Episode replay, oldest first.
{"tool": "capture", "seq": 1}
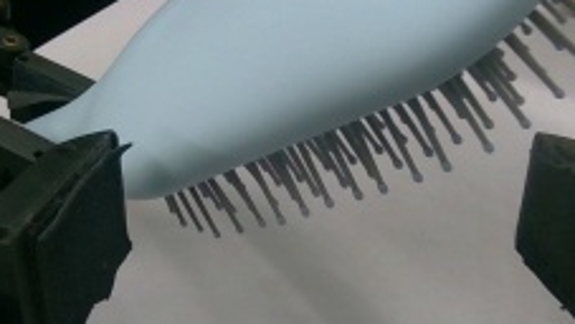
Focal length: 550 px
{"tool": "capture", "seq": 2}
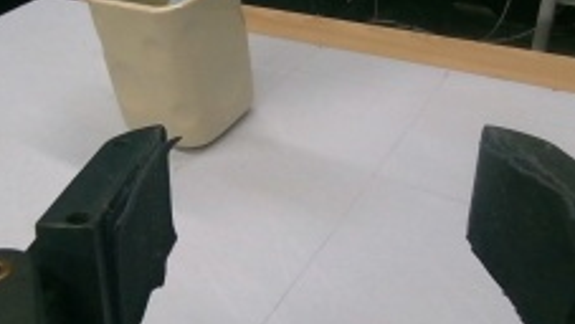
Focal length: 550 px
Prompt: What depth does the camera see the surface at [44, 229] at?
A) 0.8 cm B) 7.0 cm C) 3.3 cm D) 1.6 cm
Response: B

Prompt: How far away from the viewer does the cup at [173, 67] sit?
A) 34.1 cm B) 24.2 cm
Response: A

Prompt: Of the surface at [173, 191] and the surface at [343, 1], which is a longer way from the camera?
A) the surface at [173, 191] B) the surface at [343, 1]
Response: B

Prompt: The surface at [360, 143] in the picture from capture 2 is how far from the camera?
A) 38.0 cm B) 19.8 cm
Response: A

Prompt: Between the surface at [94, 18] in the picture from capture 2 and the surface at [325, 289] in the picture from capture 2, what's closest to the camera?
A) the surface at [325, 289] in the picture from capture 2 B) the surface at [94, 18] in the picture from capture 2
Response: A

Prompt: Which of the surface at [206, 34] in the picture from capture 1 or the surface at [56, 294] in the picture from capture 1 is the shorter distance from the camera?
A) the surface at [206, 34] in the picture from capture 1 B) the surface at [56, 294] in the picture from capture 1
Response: B

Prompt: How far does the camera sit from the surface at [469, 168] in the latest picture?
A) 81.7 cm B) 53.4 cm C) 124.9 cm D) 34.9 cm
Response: D

